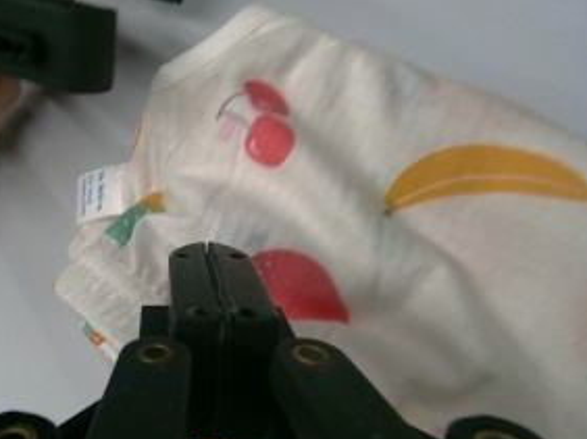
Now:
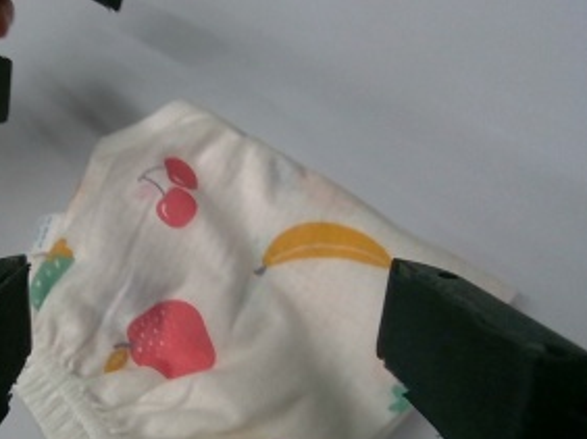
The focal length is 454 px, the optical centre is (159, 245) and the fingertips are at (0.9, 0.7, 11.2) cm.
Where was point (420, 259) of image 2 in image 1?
out of view
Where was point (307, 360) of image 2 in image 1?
[477, 331]
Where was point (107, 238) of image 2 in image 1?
[190, 187]
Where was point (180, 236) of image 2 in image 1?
[279, 175]
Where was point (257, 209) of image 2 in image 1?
[373, 135]
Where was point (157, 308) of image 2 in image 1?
[259, 259]
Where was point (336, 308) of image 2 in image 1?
[502, 261]
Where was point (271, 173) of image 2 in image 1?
[389, 87]
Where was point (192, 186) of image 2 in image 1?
[284, 112]
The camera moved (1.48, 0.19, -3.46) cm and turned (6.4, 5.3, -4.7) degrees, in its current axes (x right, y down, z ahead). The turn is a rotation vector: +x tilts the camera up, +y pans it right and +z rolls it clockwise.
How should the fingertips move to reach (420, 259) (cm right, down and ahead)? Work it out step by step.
In image 1: out of view, so can't triangulate
Estimated depth ≈ 15.1 cm
Right of the camera = (x − centre x) × depth ÷ focal length = (420 − 159) × 15.1 ÷ 454 = 8.7 cm
Down from the camera = (y − centre y) × depth ÷ focal length = (259 − 245) × 15.1 ÷ 454 = 0.5 cm
Offset = (right, down, depth) − fingertips = (8.7, 0.5, 15.1) − (0.9, 0.7, 11.2) = (7.8, -0.2, 3.9) cm
Would closing now pinch that exact spot? no
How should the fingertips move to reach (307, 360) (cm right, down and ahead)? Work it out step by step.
In image 1: (477, 331)
Lens distortion: small
Corrected for the turn = (477, 331) rotated by (-6.4, -5.3, 4.7) degrees = (417, 402)
Shift in x = 417 − 307 = 110 px
Pixels from centre = 417 − 159 = 258 px
Depth = (focal length × move right − pixels from centre × move ahead) ÷ shift = (454 × 1.48 − 258 × (-3.46)) ÷ 110 = (671.92 − (-892.68)) ÷ 110 = 1564.6 ÷ 110 = 14.2 cm
Right of the camera = (x − centre x) × depth ÷ focal length = (307 − 159) × 14.2 ÷ 454 = 4.6 cm
Down from the camera = (y − centre y) × depth ÷ focal length = (360 − 245) × 14.2 ÷ 454 = 3.6 cm
Offset = (right, down, depth) − fingertips = (4.6, 3.6, 14.2) − (0.9, 0.7, 11.2) = (3.7, 2.9, 3.0) cm
Would closing now pinch that exact spot? no
